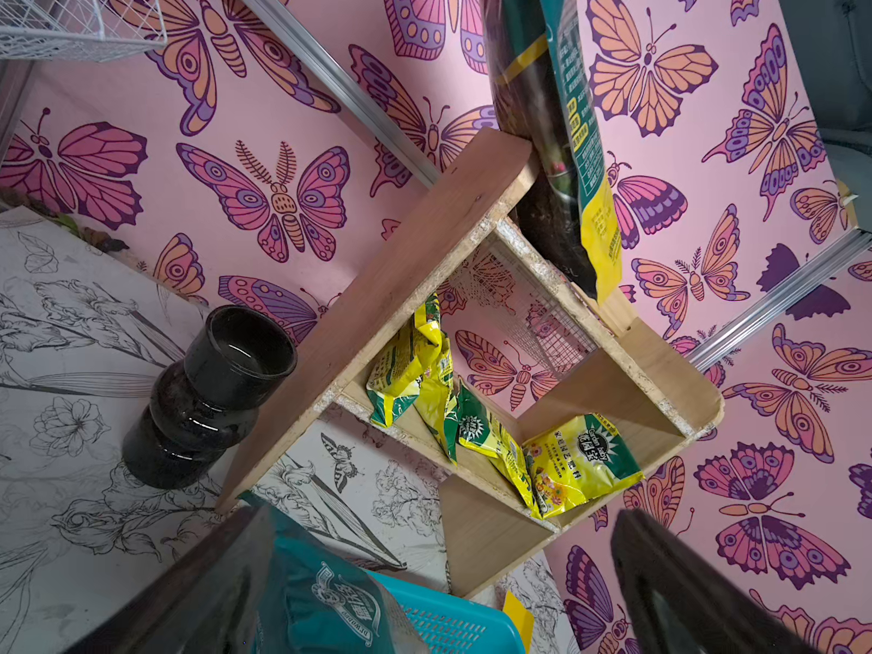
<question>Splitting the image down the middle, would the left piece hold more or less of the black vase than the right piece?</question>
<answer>more</answer>
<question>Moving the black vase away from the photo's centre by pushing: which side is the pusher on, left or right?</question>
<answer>right</answer>
